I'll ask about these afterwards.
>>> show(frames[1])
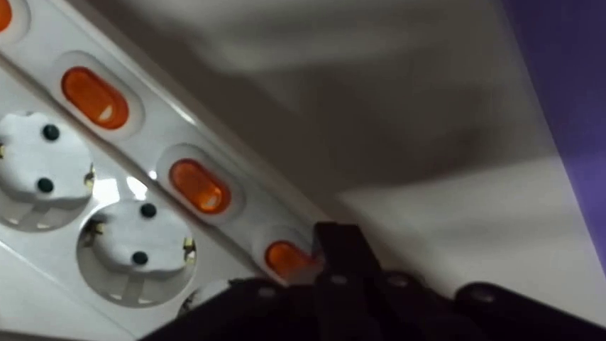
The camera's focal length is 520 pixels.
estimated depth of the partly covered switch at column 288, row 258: 17.6 cm.
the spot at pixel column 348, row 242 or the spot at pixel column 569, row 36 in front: The spot at pixel column 348, row 242.
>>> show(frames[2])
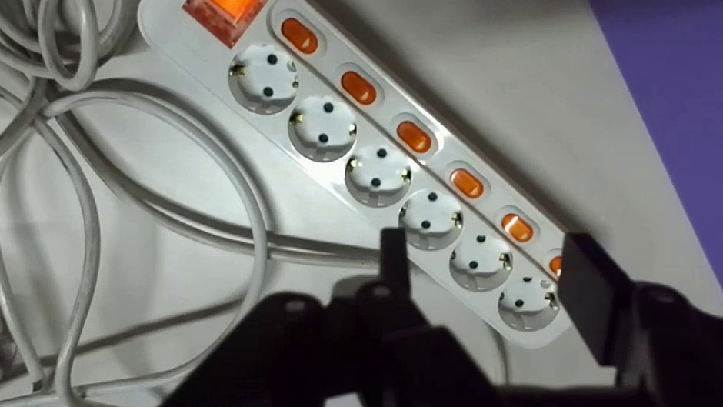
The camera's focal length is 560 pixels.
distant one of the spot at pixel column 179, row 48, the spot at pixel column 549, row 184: The spot at pixel column 549, row 184.
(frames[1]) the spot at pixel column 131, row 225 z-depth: 16.9 cm.
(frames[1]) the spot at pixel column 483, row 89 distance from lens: 20.7 cm.
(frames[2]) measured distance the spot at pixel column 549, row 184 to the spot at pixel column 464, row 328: 11.7 cm.
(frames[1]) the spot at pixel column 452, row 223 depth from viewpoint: 22.1 cm.
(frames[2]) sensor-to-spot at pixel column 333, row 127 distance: 33.6 cm.
